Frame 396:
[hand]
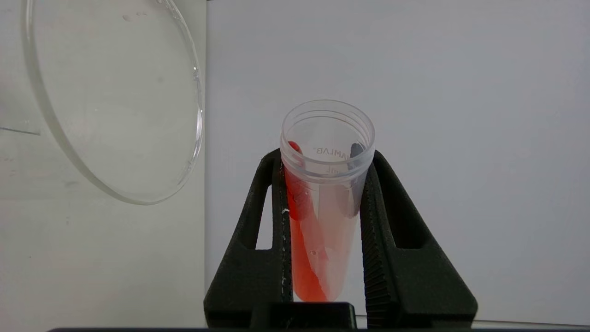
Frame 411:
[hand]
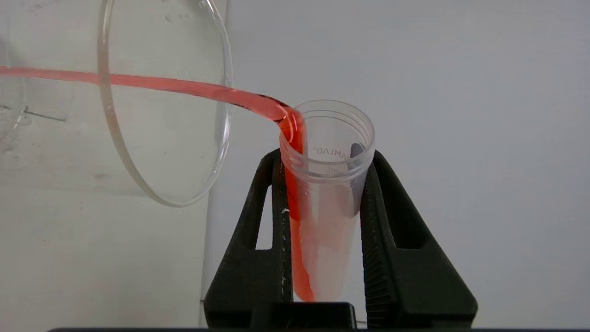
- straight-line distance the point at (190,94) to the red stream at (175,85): 3.0 cm.
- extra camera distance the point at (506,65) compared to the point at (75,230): 16.2 cm.
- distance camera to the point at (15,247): 14.6 cm.
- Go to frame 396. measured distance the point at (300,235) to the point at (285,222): 3.0 cm.
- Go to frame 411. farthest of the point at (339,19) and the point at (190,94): The point at (339,19).
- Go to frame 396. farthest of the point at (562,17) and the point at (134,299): The point at (562,17).
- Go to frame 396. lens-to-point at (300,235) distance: 12.3 cm.
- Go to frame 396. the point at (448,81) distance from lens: 34.0 cm.
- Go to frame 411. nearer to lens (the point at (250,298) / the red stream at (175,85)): The point at (250,298).
